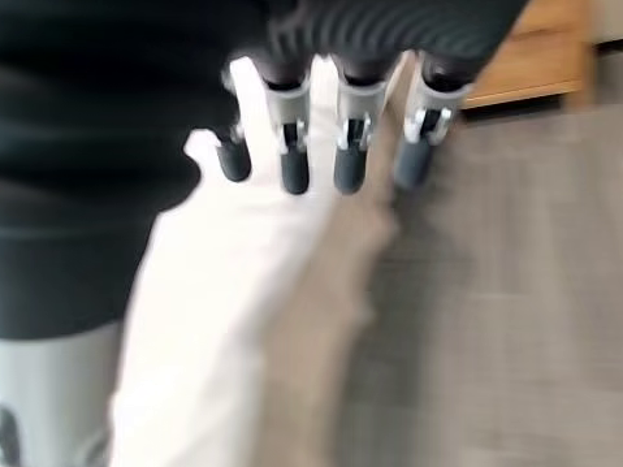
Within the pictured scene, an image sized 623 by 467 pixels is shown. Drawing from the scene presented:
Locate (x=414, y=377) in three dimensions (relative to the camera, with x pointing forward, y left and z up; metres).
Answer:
(0.804, -0.201, -0.283)

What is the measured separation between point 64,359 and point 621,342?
87.4 cm

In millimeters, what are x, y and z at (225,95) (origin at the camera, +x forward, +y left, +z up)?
(65, 14, 22)

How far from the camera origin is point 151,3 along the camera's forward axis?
0.048 meters

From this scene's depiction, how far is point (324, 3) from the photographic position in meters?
0.066

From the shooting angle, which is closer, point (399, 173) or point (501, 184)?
point (399, 173)

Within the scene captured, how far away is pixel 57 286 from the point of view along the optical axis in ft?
0.199

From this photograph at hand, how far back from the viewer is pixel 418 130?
0.467ft

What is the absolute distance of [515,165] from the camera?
44.47 inches

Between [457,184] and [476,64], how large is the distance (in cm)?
113.9

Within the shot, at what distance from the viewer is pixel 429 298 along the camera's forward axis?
92.4 cm

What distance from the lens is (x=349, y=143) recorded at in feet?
0.514

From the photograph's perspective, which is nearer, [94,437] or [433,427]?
[94,437]

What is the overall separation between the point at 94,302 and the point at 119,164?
1.02 inches

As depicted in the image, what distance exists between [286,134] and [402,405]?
29.24 inches

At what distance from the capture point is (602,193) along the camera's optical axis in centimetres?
96.1

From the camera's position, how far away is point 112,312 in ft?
0.245

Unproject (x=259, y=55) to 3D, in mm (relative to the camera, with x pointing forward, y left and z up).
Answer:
(70, 9, 30)

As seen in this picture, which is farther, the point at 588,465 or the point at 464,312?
the point at 464,312

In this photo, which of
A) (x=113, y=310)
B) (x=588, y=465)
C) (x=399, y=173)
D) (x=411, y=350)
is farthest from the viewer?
(x=411, y=350)

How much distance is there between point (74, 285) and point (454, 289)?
930 mm

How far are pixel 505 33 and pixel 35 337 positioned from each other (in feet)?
0.329

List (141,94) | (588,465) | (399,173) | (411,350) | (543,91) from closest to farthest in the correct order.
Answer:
(141,94) → (399,173) → (588,465) → (411,350) → (543,91)
